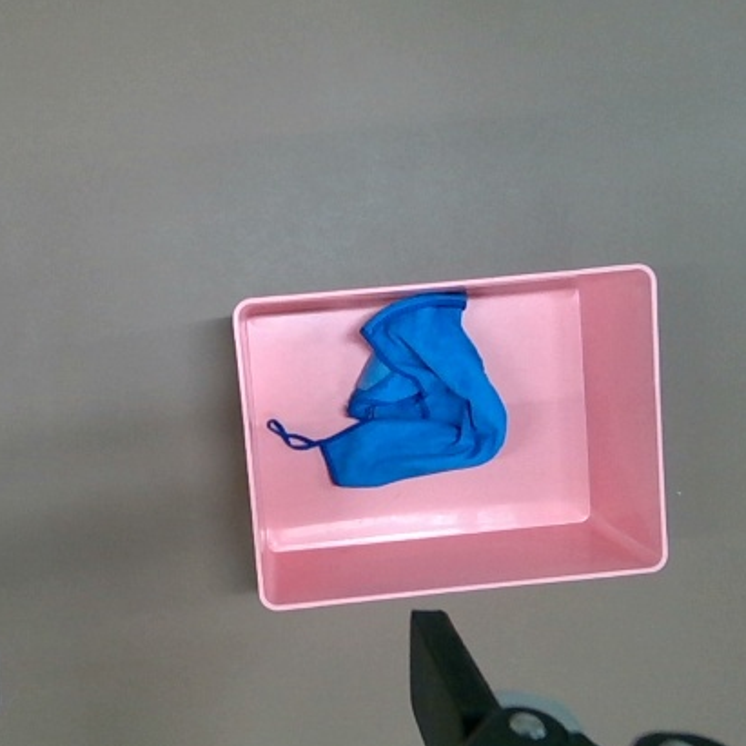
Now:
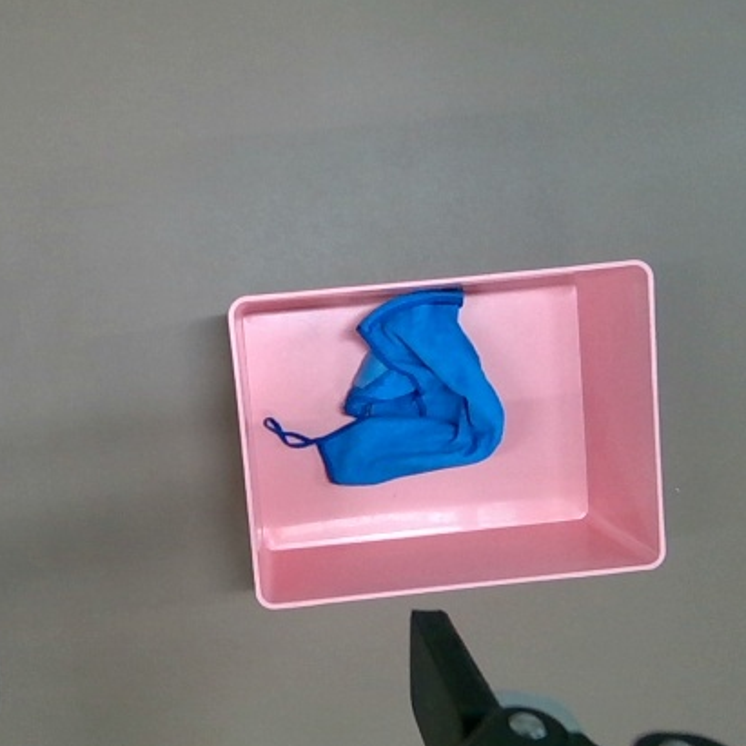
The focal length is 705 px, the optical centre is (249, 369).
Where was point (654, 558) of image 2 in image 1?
[656, 560]
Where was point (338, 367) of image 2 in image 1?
[341, 369]
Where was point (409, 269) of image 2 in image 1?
[412, 272]
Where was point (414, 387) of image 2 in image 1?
[417, 389]
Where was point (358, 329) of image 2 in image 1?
[361, 331]
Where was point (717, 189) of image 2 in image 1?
[720, 193]
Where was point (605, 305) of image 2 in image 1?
[607, 309]
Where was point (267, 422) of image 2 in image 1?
[271, 424]
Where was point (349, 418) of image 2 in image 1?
[352, 420]
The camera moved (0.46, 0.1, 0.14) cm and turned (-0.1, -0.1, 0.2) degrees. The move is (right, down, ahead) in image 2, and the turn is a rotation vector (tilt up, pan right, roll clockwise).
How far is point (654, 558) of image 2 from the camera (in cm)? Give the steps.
Match in image 1: (656, 560)
Lens distortion: small
Corrected for the turn = (656, 560) rotated by (0.1, 0.1, -0.2) degrees = (658, 557)
Parallax in x = 658 − 654 = 4 px, too small to triangulate
Estimated depth ≈ 54.9 cm
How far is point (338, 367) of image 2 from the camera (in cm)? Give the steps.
Match in image 1: (341, 369)
Lens distortion: small
Corrected for the turn = (341, 369) rotated by (0.1, 0.1, -0.2) degrees = (342, 367)
Parallax in x = 342 − 338 = 4 px, too small to triangulate
Estimated depth ≈ 62.6 cm
